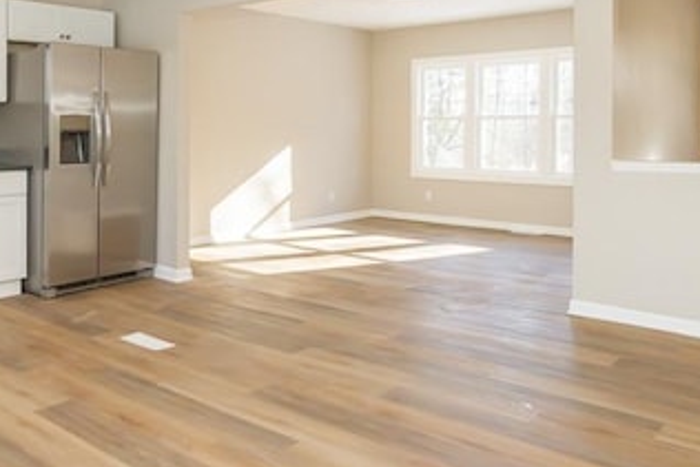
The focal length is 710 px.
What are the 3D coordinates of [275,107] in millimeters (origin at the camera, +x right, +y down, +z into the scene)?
(-887, -1488, 8184)

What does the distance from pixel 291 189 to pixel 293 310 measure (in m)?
4.01

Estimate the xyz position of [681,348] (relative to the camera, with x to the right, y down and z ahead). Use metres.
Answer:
(1.75, 0.60, 4.02)

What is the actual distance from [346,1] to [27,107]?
3.62 m

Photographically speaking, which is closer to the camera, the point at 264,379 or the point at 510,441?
the point at 510,441

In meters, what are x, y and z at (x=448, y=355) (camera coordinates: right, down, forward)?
(0.50, 0.63, 3.82)

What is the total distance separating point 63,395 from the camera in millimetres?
3060

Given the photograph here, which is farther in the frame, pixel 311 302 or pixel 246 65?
pixel 246 65

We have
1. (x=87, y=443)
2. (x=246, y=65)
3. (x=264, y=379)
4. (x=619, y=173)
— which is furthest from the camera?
(x=246, y=65)

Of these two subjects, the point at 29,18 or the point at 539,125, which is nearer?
the point at 29,18

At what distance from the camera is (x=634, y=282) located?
4.46 m

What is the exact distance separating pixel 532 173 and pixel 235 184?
11.4 feet

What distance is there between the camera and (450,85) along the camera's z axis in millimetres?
9060

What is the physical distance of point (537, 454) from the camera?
267 centimetres

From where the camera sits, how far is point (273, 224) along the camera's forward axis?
8322 mm

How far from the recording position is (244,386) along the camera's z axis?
327 cm

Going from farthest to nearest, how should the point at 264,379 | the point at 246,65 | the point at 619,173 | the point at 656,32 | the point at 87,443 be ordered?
the point at 246,65 → the point at 656,32 → the point at 619,173 → the point at 264,379 → the point at 87,443

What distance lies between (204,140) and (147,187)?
195cm

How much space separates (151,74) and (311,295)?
212 cm

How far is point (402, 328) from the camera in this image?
431 centimetres

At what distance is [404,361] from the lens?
12.1 ft

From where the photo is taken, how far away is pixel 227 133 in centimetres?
756

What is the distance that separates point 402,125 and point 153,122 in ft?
15.4
